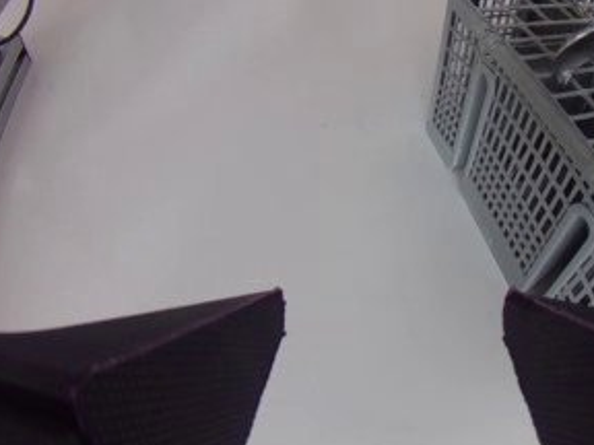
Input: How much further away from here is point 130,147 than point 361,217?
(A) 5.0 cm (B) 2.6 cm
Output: A
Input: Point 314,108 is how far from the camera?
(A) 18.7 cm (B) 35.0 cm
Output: B
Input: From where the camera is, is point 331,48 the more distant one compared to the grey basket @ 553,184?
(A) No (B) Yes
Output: B
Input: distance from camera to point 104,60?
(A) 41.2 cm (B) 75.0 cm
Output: A
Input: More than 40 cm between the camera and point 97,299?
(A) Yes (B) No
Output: B
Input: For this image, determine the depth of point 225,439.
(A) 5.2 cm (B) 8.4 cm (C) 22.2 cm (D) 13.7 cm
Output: B
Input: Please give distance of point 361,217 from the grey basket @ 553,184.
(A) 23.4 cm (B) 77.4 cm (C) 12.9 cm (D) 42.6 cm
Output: C
